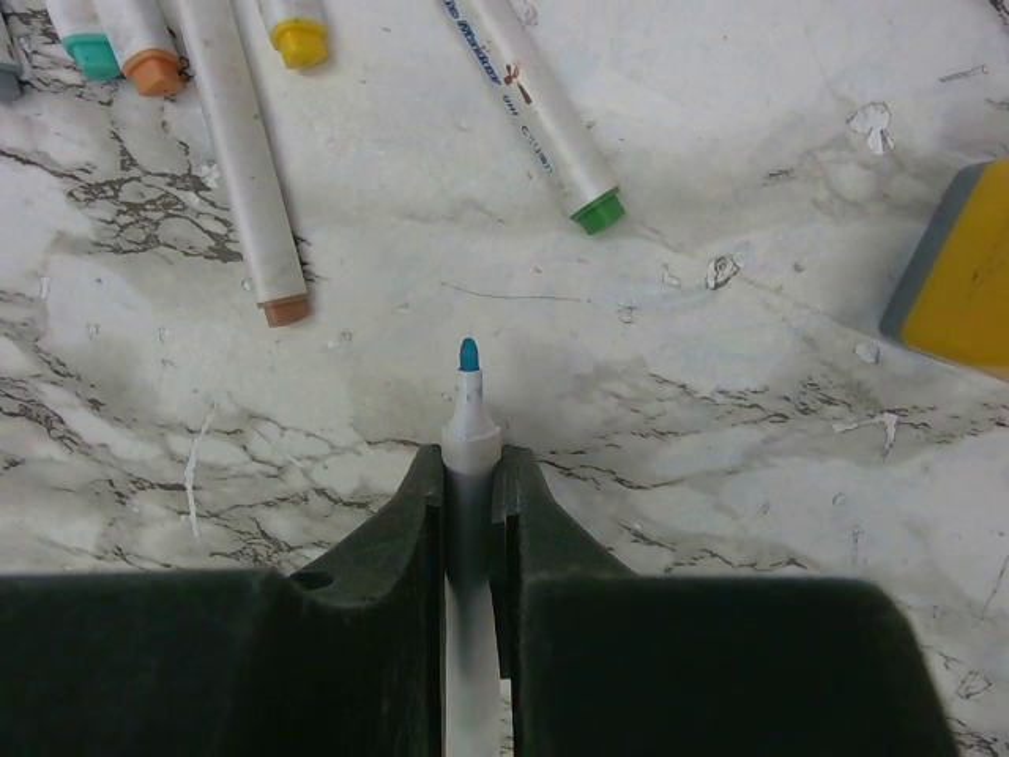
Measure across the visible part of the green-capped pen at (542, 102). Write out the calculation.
Physical size ~ 1.4 cm
Opposite edges: (512, 122), (564, 90)
Size in pixels = sqrt((564 - 512)**2 + (122 - 90)**2) = 61 px
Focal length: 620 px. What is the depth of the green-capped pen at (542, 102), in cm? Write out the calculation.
Distance from the camera = focal length * physical size / size in pixels = 620 * 1.4 / 61 = 14.2 cm
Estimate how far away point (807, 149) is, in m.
0.143
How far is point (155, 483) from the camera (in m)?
0.181
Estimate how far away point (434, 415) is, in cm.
16.7
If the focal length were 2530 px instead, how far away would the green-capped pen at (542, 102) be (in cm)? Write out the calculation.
Distance from the camera = focal length * physical size / size in pixels = 2530 * 1.4 / 61 = 58.1 cm
